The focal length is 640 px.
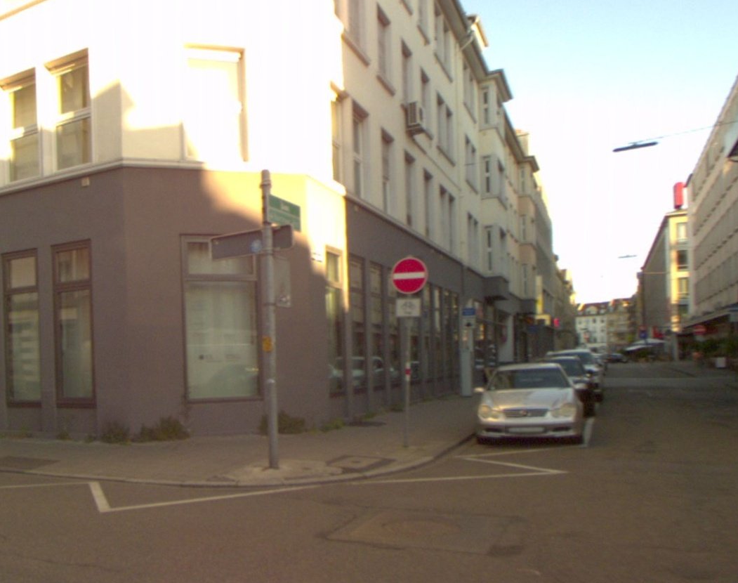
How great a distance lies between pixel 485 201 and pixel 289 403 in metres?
22.2

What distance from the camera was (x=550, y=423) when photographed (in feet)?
36.8

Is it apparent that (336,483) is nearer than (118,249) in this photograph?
Yes

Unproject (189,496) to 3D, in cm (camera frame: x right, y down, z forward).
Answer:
(-232, 261, 767)

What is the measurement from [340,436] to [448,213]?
13.8 m

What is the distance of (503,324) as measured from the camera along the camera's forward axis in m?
41.5

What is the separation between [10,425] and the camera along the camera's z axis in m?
11.9

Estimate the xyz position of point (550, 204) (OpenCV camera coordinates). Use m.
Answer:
(17.06, -8.37, 72.33)

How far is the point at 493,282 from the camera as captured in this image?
3213cm

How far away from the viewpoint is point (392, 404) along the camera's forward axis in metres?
17.5

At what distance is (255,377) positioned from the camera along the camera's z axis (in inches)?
485

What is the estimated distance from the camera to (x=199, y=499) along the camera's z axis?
7.62 meters

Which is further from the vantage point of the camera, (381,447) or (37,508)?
(381,447)

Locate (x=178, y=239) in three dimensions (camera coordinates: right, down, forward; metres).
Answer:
(-3.62, -0.99, 11.58)

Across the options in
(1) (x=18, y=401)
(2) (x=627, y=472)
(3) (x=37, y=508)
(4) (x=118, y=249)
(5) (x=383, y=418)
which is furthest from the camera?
(5) (x=383, y=418)

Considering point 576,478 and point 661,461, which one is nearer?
point 576,478

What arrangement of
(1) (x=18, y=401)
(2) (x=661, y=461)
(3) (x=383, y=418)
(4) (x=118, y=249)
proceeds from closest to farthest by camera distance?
(2) (x=661, y=461), (4) (x=118, y=249), (1) (x=18, y=401), (3) (x=383, y=418)

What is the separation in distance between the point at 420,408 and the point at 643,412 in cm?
570

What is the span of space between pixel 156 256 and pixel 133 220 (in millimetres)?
772

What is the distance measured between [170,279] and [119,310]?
3.64ft

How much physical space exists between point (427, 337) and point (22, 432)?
12978mm

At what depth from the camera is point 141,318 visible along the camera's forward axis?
436 inches

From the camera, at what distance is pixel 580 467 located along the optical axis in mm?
10186
